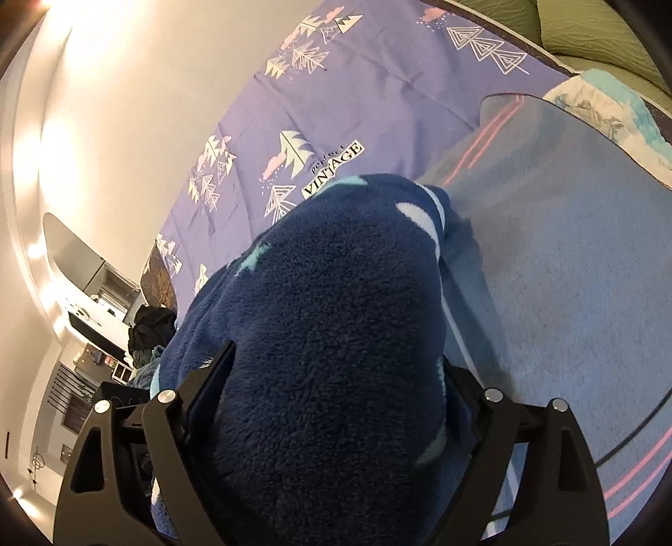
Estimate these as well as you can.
Operator: Depth reading at the surface at (289, 96)?
A. 404.1 cm
B. 60.1 cm
C. 113.5 cm
D. 214.1 cm
Robot: B
Operator: camera to the surface at (135, 171) distance pls
A. 99.7 cm
B. 209.5 cm
Robot: A
Operator: How far is the surface at (320, 284) from where the picture was taken?
A. 4.7 cm
B. 9.8 cm
Robot: B
Operator: The surface at (125, 350) vs the surface at (434, 394): is the first one nearer the camera?
A. No
B. Yes
Robot: A
